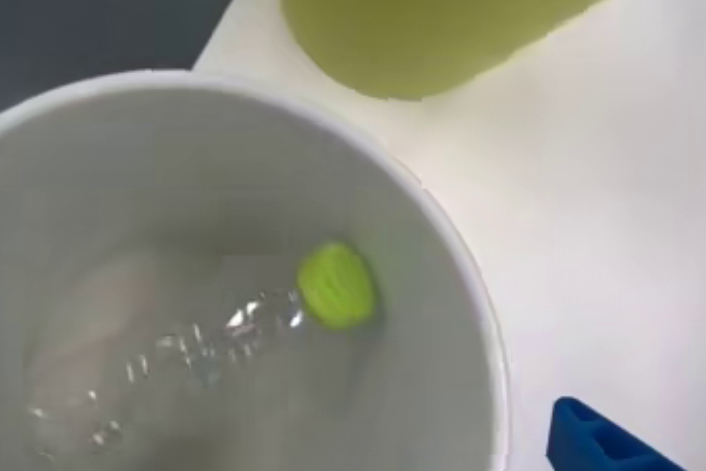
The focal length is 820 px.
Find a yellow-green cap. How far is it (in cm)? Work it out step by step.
Location: (337, 283)
Opposite edges: (318, 248), (356, 324)
Apparent span = √((356 - 318)² + (324 - 248)²) = 85 px
Real span ≈ 3.3 cm
Depth = focal length × real span / apparent span = 820 × 3.3 / 85 = 31.8 cm
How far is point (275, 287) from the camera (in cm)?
46.9
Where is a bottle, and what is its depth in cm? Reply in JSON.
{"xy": [129, 407], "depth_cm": 45.1}
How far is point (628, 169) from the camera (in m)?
0.526
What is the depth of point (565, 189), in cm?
51.9
